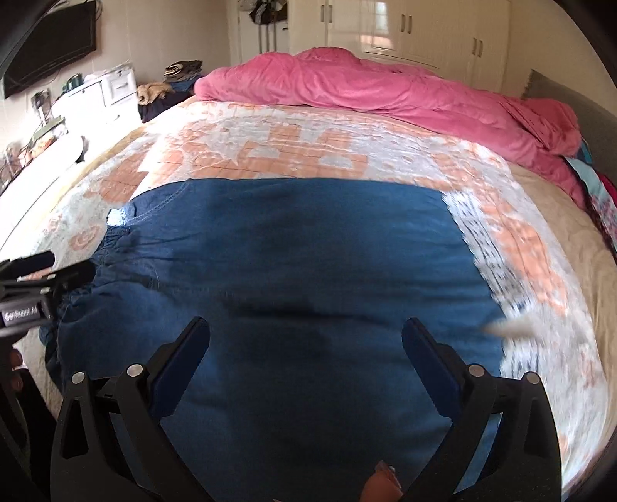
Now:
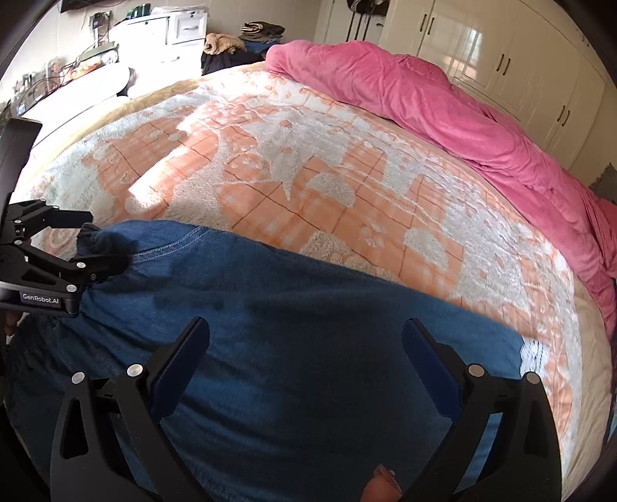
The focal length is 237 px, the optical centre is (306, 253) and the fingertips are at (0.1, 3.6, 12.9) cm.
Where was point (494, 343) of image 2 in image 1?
[408, 195]
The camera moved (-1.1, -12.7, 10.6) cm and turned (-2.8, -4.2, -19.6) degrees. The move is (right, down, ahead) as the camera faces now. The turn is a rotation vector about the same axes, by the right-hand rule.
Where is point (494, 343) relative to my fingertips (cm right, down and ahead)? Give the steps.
In image 1: (408, 195)
Lens distortion: too large to triangulate
Estimated depth ≈ 16.8 cm
Right of the camera ≈ 19.0 cm
Down from the camera ≈ 9.1 cm
Offset = (right, down, depth) − fingertips = (19.0, 9.1, 16.8) − (0.1, 3.6, 12.9) = (18.9, 5.5, 3.9) cm
Between the fingers? no
